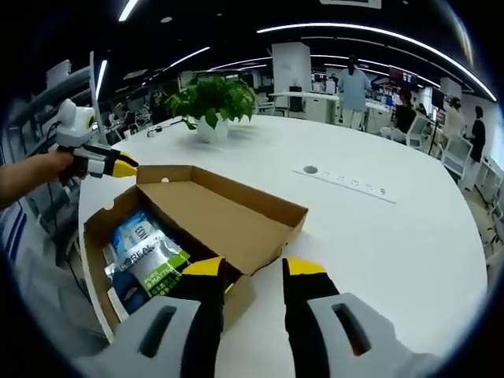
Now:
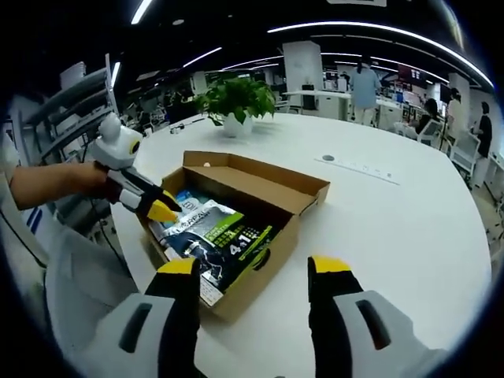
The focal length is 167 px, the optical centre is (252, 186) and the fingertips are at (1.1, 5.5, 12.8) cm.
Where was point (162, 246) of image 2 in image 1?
[108, 283]
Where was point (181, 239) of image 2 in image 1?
[122, 280]
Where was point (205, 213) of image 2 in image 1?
[150, 248]
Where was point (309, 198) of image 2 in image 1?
[280, 229]
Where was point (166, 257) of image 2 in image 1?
[108, 298]
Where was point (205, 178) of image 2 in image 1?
[154, 205]
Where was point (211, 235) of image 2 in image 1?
[149, 281]
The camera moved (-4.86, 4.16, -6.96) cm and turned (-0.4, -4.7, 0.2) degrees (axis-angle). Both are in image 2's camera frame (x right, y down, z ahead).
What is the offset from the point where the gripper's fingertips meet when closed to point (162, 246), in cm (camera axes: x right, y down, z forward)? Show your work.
Match in image 1: (108, 283)
Lens distortion: too large to triangulate
Depth by eye ≈ 25.5 cm
Right of the camera ≈ -16.4 cm
Down from the camera ≈ 11.0 cm
From the fingertips = (right, down, depth) - fingertips = (-16.4, 11.0, 25.5) - (1.1, 5.5, 12.8) = (-17.5, 5.5, 12.7) cm
Between the fingers? no
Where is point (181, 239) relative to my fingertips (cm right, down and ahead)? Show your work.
Match in image 1: (122, 280)
Lens distortion: too large to triangulate
Depth by eye ≈ 22.1 cm
Right of the camera ≈ -10.6 cm
Down from the camera ≈ 8.0 cm
From the fingertips = (right, down, depth) - fingertips = (-10.6, 8.0, 22.1) - (1.1, 5.5, 12.8) = (-11.7, 2.5, 9.3) cm
Between the fingers? no
